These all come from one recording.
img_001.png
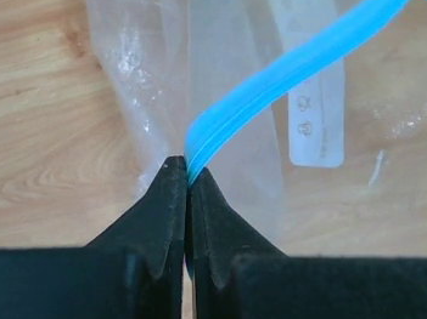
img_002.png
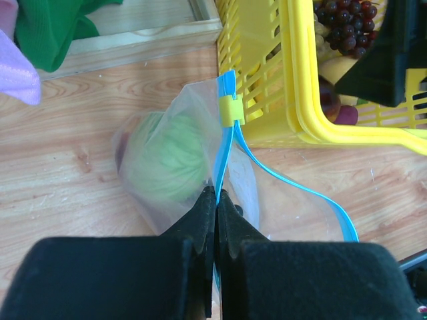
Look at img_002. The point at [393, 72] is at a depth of 242 millimeters.
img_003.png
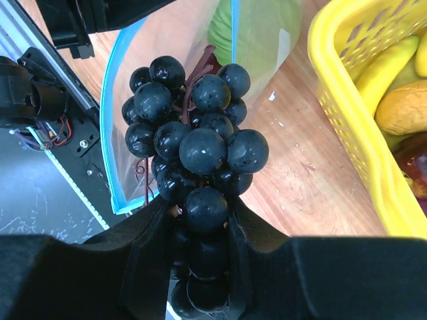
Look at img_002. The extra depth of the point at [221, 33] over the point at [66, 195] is 50 millimeters.
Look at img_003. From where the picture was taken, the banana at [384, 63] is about 308 millimeters away.
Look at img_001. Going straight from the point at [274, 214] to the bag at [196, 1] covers 199 millimeters.
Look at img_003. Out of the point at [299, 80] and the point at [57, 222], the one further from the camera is the point at [57, 222].
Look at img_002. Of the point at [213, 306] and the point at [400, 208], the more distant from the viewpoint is the point at [400, 208].
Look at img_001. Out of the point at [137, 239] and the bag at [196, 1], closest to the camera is the point at [137, 239].
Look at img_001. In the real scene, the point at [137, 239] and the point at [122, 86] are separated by 346 millimeters, point to point.
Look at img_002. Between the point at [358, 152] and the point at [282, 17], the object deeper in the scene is the point at [358, 152].
